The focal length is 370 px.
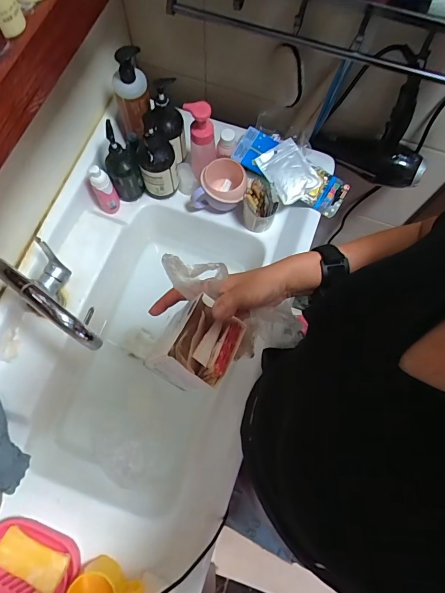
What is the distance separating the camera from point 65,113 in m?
0.722

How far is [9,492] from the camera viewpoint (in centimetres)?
63.8

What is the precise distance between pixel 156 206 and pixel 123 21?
0.362 m

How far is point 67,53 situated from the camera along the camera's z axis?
44.9cm

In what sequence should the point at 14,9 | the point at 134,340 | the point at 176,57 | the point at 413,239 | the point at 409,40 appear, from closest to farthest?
the point at 14,9 → the point at 413,239 → the point at 409,40 → the point at 134,340 → the point at 176,57

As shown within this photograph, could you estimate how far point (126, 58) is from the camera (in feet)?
2.090

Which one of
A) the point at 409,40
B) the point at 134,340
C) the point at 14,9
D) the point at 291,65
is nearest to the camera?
the point at 14,9

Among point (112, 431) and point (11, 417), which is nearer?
point (11, 417)

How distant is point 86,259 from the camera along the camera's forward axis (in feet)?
2.440

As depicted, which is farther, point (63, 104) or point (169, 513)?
point (63, 104)

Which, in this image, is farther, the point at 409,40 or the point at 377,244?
the point at 409,40

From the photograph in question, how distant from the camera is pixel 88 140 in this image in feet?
2.527

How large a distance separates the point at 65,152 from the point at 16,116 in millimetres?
352

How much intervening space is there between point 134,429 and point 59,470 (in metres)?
0.144

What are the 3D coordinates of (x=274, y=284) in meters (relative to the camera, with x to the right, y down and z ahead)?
(0.061, -0.015, 0.435)

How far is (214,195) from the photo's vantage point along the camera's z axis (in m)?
0.736

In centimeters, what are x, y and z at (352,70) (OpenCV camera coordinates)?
(24.4, -42.6, 70.3)

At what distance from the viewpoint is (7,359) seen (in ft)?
2.228

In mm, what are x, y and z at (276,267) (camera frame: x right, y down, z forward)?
(65, -35, 449)

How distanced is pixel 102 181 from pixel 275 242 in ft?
1.196

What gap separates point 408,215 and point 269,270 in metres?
0.759

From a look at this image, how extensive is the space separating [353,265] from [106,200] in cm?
50.7

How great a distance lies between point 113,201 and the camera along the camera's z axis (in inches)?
29.88
